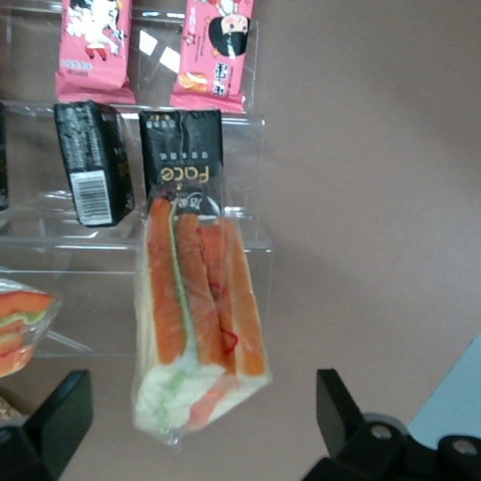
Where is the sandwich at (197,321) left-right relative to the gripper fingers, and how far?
Left 4 mm
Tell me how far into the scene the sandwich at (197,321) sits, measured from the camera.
152 mm
